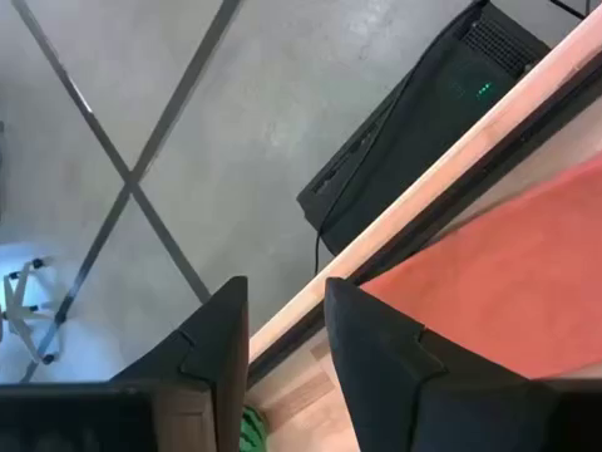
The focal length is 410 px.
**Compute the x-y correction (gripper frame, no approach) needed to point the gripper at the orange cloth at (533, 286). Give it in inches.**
Go 7.4 in to the right and 3.5 in down.

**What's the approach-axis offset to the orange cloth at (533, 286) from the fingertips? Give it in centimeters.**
16.5 cm along the approach axis.

